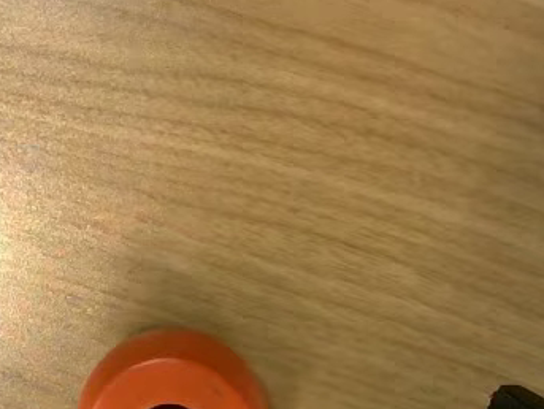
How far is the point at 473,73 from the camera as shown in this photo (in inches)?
6.08

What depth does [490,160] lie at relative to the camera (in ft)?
0.510

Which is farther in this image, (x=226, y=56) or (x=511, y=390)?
(x=226, y=56)

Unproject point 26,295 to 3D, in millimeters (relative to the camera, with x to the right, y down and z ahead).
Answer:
(-60, 23, 145)

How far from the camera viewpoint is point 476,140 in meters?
0.155

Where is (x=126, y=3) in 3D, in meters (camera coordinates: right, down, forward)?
(-0.035, -0.049, 0.146)

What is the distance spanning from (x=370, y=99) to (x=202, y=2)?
0.153ft

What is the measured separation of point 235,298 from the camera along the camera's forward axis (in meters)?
0.150

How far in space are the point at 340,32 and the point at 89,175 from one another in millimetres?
70

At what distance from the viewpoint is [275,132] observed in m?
0.150

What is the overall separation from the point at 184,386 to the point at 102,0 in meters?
0.092

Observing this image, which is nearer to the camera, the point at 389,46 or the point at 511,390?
the point at 511,390

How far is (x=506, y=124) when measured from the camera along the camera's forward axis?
0.156 m

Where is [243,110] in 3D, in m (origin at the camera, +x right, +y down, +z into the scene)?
(-0.007, -0.023, 0.149)

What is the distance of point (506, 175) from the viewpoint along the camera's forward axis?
0.512 feet

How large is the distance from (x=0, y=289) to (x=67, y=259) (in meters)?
0.018

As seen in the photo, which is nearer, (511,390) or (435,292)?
(511,390)

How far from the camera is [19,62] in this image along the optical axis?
144 millimetres

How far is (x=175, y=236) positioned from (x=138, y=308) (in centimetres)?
2.0

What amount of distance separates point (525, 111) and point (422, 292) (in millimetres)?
50

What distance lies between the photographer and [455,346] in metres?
0.156
